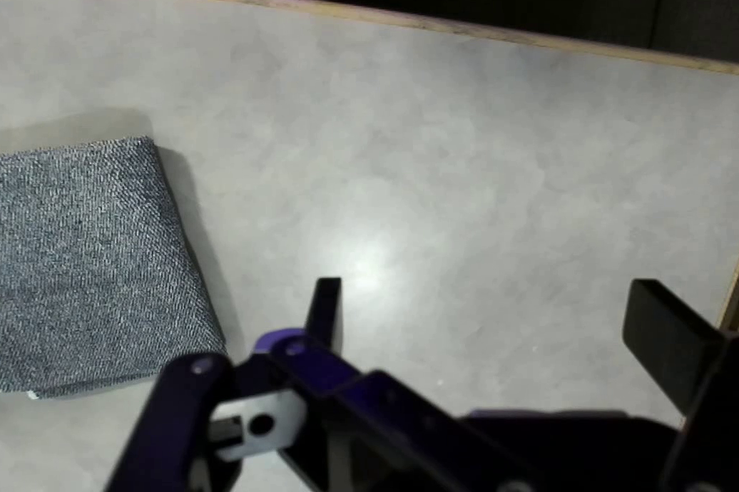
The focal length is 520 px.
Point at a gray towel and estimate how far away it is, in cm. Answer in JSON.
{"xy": [58, 223], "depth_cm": 47.2}
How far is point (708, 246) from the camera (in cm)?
63.5
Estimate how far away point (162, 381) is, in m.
0.103
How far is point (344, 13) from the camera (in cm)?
47.9
